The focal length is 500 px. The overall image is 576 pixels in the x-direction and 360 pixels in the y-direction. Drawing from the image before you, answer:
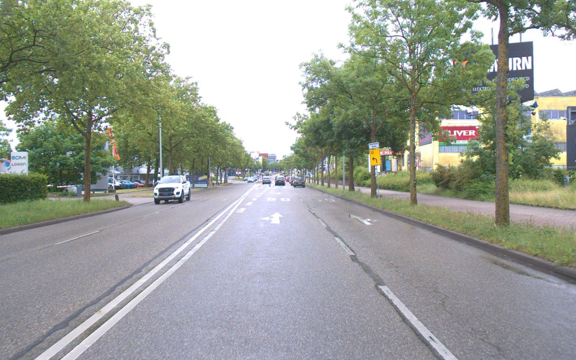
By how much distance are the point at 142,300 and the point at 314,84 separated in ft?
75.6

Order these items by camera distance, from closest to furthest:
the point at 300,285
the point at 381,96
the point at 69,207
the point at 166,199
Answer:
the point at 300,285 < the point at 69,207 < the point at 381,96 < the point at 166,199

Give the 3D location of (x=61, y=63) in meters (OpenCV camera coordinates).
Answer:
(-8.16, -4.00, 17.96)

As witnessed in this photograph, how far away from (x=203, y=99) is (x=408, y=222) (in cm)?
5002

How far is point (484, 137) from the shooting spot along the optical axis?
2917 centimetres

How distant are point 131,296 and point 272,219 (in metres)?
12.2

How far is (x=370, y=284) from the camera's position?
730 cm

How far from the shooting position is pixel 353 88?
27067mm

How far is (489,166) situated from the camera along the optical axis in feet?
95.7

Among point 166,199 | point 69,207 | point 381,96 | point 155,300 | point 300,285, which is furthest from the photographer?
point 166,199

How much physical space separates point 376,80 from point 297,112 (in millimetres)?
40969

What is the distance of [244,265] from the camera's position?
876 centimetres

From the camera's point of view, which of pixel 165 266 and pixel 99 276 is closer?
pixel 99 276

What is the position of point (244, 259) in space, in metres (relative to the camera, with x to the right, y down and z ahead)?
(-0.82, 1.43, 9.44)

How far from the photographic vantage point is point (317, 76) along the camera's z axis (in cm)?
2819

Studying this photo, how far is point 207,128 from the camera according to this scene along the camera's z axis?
2122 inches

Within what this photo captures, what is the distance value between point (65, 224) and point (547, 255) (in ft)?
56.3

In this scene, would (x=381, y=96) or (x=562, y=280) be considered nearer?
(x=562, y=280)

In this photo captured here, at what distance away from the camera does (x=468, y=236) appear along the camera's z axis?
41.6 ft

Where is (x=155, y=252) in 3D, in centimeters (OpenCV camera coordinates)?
(-270, 142, 1023)

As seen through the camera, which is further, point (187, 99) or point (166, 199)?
point (187, 99)

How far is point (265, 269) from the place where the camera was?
839cm

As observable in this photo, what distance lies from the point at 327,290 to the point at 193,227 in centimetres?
927
